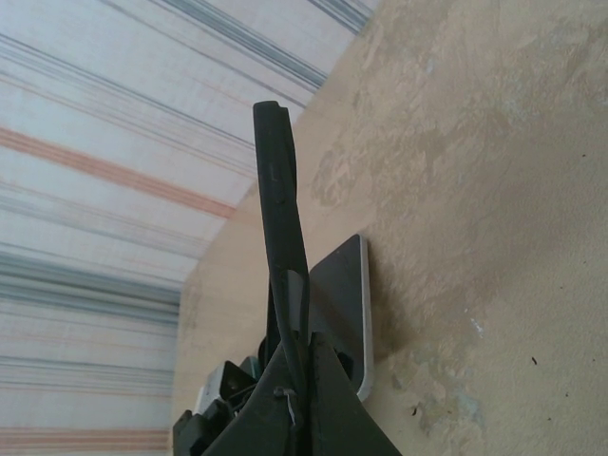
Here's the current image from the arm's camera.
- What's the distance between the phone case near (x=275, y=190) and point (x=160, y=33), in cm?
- 40.1 cm
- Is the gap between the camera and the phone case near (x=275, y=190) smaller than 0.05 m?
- no
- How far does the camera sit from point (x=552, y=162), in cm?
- 20.4 cm
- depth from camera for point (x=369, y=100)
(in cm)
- 37.8 cm
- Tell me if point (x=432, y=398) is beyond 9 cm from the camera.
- yes
